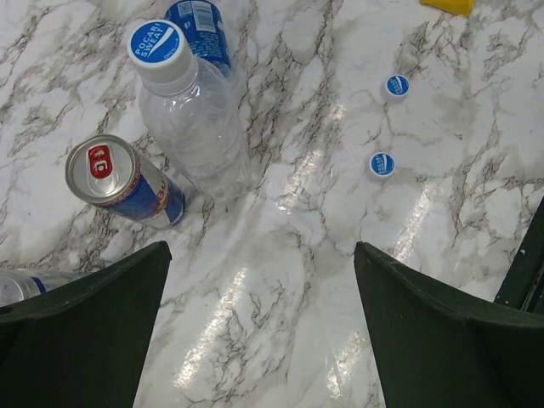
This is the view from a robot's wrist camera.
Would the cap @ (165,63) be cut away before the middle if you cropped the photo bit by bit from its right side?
No
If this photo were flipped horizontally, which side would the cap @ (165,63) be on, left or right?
Right
